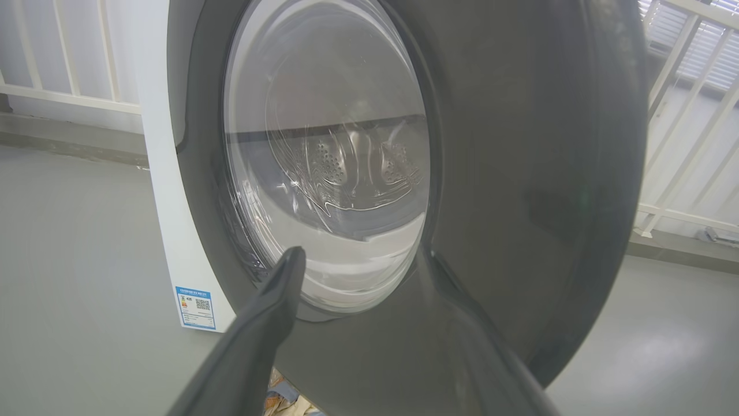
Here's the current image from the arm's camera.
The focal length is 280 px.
Input: Next, the distance between the spot at (161, 369) and the spot at (566, 396).
[A] 0.866m
[B] 0.228m
[C] 0.444m
Output: [A] 0.866m
Input: Is the spot at (180, 204) further back in the scene than the spot at (638, 270)?
[A] Yes
[B] No
Output: [B] No
Input: What's the distance from my viewpoint to the spot at (97, 354)?
[A] 0.283m
[B] 0.519m
[C] 0.154m
[D] 0.954m
Output: [B] 0.519m
Input: Estimate the camera's range to the spot at (66, 158).
[A] 6.758m
[B] 3.794m
[C] 2.130m
[D] 1.196m
Output: [D] 1.196m
Input: Tell me which of the spot at (657, 49) and the spot at (566, 396) sits nearer to the lens.
[A] the spot at (657, 49)
[B] the spot at (566, 396)
Output: [B] the spot at (566, 396)
Input: At what distance from the camera does the spot at (161, 369) appear?
[A] 1.968m
[B] 3.813m
[C] 1.015m
[D] 0.524m
Output: [D] 0.524m
Input: The spot at (66, 158) is how far from the spot at (638, 270)?
[A] 2.657m
[B] 4.149m
[C] 10.114m
[D] 6.478m
Output: [A] 2.657m
Input: Judging from the image, how far is the spot at (97, 354) from the spot at (657, 49)?
[A] 2.068m
[B] 0.971m
Output: [A] 2.068m
